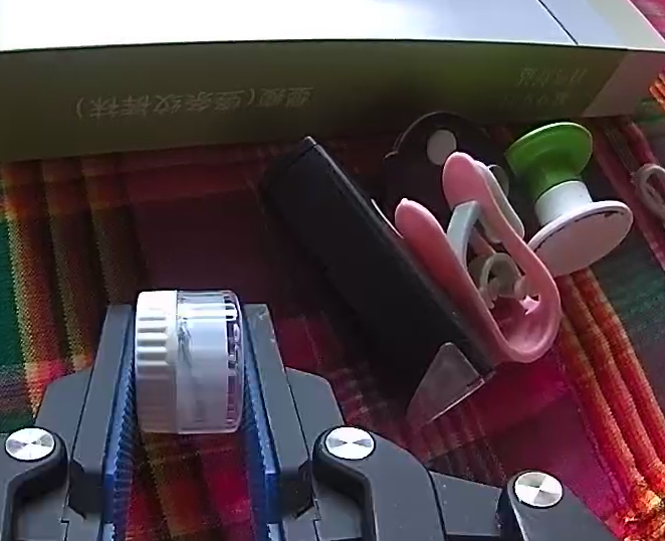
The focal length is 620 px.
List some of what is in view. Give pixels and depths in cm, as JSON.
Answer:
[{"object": "open green-and-white box", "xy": [285, 87], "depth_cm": 14.7}, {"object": "white ribbed cap", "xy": [188, 361], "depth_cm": 10.2}, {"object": "black grater", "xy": [371, 263], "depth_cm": 12.6}, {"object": "green-and-white spool", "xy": [562, 188], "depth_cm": 16.1}]

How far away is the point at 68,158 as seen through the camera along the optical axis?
143 mm

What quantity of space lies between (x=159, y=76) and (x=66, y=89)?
0.069 feet

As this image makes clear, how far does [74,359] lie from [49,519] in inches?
2.35

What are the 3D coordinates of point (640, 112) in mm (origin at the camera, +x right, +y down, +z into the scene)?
(139, -62, 244)

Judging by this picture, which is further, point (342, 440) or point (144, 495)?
point (144, 495)

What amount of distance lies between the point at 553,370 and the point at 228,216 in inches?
3.76

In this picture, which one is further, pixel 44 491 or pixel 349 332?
pixel 349 332

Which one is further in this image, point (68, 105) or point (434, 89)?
point (434, 89)

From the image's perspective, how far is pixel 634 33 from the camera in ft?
0.73

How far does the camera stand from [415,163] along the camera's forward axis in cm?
15.2

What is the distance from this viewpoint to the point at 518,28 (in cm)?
24.4

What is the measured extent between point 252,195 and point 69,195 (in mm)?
46

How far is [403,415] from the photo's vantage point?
138 mm

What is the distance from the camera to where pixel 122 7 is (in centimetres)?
17.7

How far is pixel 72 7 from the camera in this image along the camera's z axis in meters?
0.17

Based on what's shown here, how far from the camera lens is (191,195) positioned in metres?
0.15

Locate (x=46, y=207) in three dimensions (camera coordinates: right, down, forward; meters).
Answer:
(-0.068, -0.014, 0.135)
